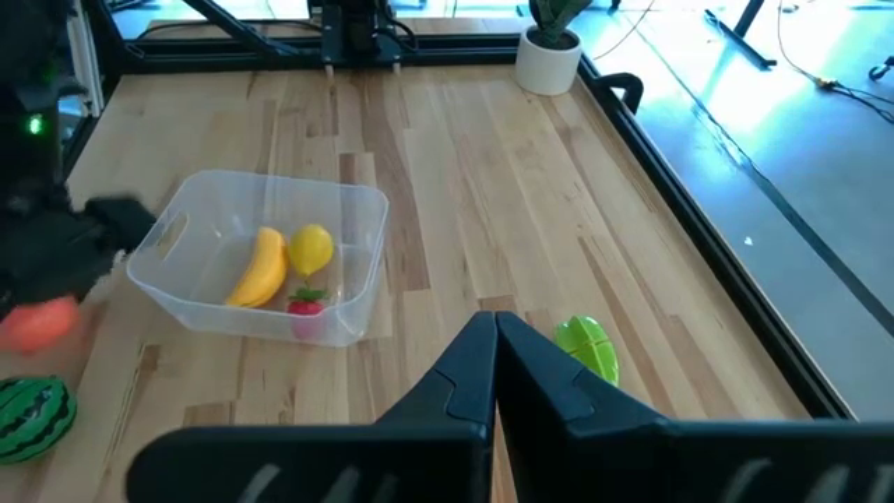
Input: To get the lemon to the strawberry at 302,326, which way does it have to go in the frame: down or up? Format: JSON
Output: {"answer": "down"}
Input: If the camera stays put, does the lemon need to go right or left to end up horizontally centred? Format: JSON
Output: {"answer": "right"}
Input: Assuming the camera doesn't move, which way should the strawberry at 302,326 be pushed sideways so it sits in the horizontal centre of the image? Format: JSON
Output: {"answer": "right"}
